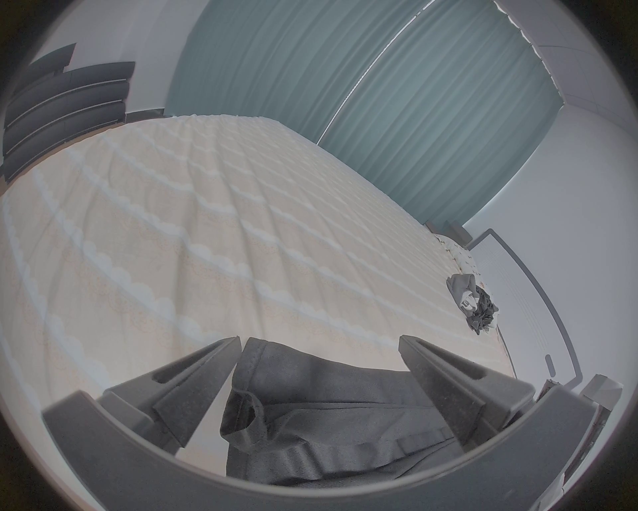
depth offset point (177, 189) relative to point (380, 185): -126 cm.
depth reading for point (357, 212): 53 cm.
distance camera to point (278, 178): 39 cm.
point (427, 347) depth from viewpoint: 7 cm.
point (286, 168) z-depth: 46 cm.
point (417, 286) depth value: 44 cm.
